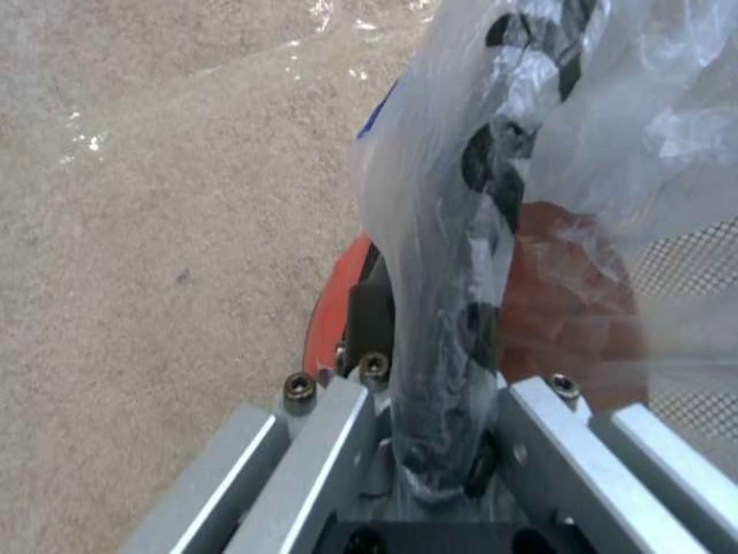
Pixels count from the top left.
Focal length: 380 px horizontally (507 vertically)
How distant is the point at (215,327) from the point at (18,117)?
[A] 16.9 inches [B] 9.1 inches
B
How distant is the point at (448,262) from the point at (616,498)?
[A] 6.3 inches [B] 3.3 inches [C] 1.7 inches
C
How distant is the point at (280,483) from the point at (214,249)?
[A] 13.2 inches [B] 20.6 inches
A
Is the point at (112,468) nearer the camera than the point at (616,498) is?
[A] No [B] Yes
A
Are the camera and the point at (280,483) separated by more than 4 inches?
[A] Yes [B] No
B
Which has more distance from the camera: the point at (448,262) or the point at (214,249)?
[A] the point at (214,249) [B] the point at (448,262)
A
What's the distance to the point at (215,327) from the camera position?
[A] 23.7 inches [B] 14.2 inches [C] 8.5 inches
B
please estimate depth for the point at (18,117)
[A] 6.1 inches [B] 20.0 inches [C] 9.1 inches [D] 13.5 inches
D
